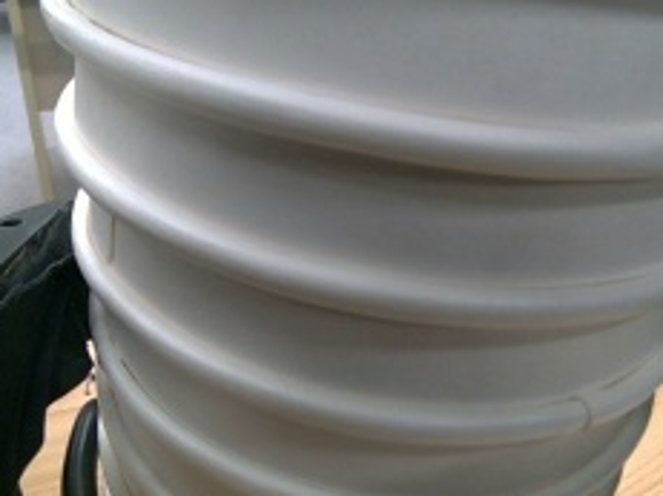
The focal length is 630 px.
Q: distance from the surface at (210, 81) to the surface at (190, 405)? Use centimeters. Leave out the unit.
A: 3.3
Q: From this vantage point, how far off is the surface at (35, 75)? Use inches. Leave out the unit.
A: 54.0
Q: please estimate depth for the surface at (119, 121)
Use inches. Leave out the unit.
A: 2.1
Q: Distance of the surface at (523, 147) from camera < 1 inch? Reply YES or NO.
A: NO
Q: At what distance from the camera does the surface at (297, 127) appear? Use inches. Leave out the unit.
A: 1.7
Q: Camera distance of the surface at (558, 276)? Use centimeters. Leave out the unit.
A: 5.0
